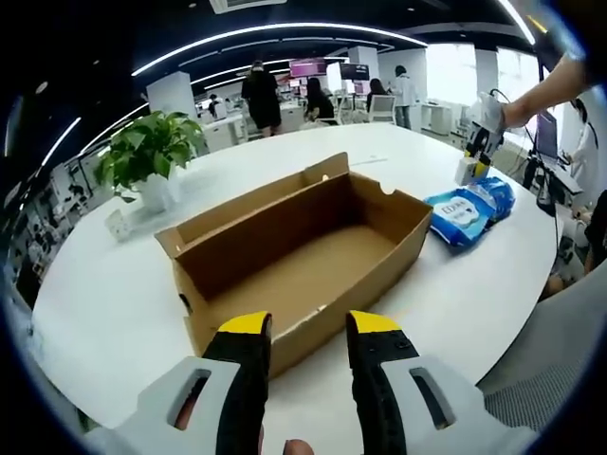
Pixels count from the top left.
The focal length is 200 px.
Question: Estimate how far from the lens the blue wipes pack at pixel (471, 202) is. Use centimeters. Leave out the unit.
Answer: 31.0

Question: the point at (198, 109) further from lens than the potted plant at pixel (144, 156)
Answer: yes

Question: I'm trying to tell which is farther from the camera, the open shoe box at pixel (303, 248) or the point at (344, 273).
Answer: open shoe box at pixel (303, 248)

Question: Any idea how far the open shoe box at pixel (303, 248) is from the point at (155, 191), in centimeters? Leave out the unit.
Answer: 47.7

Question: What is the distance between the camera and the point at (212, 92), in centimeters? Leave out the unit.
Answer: 451.4

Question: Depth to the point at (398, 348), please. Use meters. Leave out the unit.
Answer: 0.070

